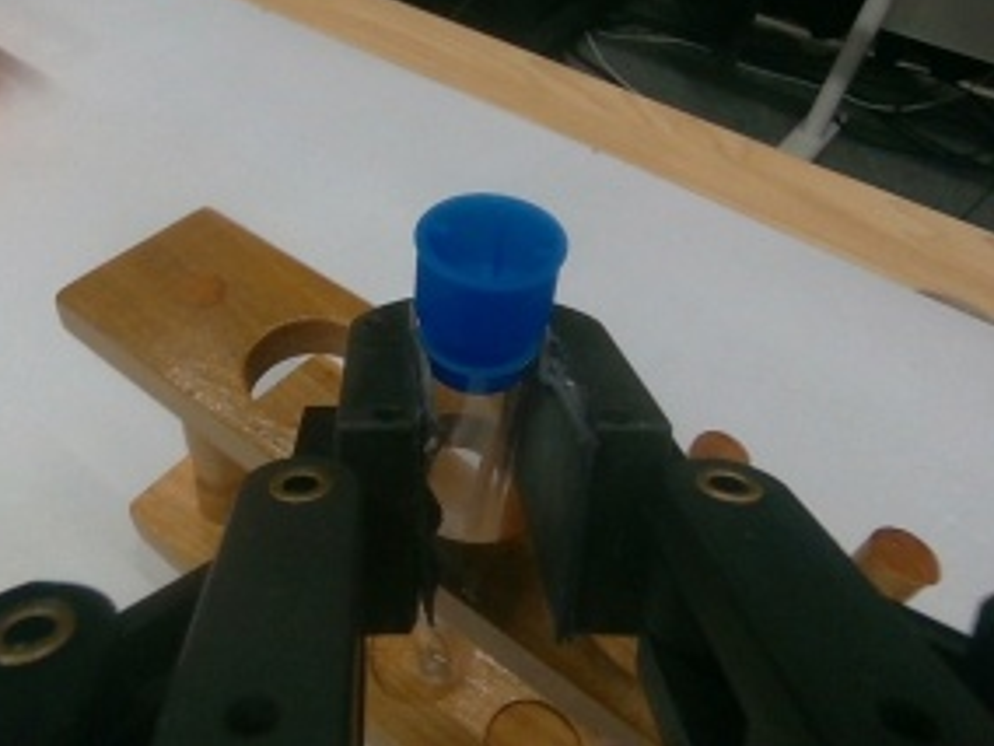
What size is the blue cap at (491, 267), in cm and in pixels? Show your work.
Real size ≈ 2.0 cm
Edge pixels: (491, 194), (491, 390)
Size in the image = 390 − 194 = 196 px
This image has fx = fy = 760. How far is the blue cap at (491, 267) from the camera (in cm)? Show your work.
Depth = focal length × real size ÷ size in the image = 760 × 2.0 ÷ 196 = 7.8 cm
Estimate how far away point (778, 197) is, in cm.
34.7
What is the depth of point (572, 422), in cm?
7.3
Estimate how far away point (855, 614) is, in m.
0.053
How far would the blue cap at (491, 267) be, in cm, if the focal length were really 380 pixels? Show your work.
Depth = focal length × real size ÷ size in the image = 380 × 2.0 ÷ 196 = 3.9 cm
